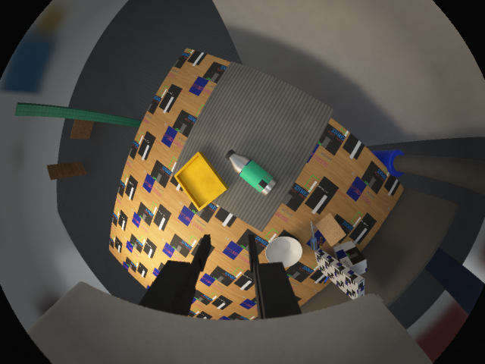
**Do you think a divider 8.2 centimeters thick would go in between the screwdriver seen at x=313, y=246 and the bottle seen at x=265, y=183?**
Yes.

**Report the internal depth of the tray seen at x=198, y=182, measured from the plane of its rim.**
1.8 centimeters.

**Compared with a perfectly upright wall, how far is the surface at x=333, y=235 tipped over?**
74°.

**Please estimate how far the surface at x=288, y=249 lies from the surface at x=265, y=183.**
25.0 centimeters.

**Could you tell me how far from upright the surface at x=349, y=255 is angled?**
0°.

